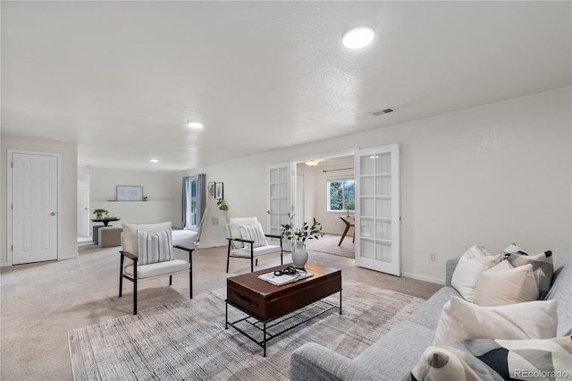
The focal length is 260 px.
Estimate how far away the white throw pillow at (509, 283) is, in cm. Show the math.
Edges: (473, 295), (538, 286)
Physical size ~ 38.0 cm
Size in the image = sqrt((538 - 473)**2 + (295 - 286)**2) = 66 px
Depth = focal length * physical size / size in the image = 260 * 38.0 / 66 = 149.7 cm
